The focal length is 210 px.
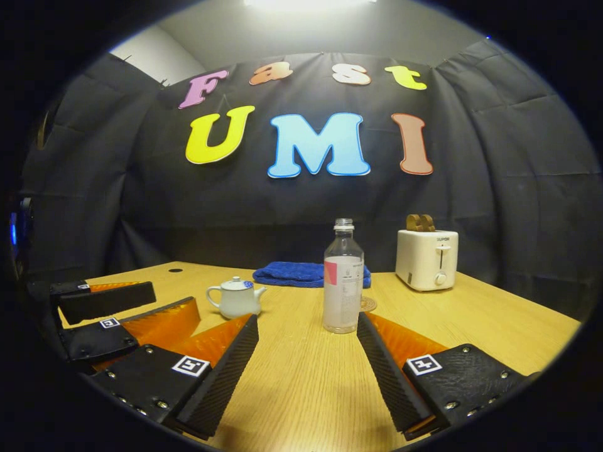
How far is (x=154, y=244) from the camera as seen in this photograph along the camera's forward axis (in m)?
0.632

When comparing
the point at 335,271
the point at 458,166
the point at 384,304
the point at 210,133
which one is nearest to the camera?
the point at 335,271

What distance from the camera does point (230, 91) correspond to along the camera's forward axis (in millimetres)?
619

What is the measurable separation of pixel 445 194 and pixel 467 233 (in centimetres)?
16.1

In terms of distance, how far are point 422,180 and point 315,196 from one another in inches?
13.25

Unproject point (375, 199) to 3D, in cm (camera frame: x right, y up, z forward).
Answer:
(20.7, 8.6, 52.5)

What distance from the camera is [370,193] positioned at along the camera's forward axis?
528 millimetres

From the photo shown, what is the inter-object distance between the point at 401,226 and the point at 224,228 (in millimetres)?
527

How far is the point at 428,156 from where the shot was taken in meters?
0.517

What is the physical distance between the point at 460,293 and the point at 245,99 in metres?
0.954

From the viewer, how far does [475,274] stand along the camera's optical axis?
18.18 inches

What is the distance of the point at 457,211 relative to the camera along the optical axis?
49.1 cm

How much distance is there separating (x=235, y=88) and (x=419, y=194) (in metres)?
0.848

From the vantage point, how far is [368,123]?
541 mm

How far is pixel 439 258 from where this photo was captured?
31.6cm

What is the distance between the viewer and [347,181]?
1.757ft

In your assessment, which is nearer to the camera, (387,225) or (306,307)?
(306,307)

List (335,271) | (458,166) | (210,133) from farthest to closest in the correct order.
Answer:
(210,133), (458,166), (335,271)

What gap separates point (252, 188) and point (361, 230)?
342mm

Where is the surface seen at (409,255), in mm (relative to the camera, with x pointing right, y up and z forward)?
(245, -75, 400)

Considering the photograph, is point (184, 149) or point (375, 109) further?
point (184, 149)

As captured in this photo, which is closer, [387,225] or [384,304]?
[384,304]

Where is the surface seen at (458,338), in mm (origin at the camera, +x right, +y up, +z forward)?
(205, -167, 159)
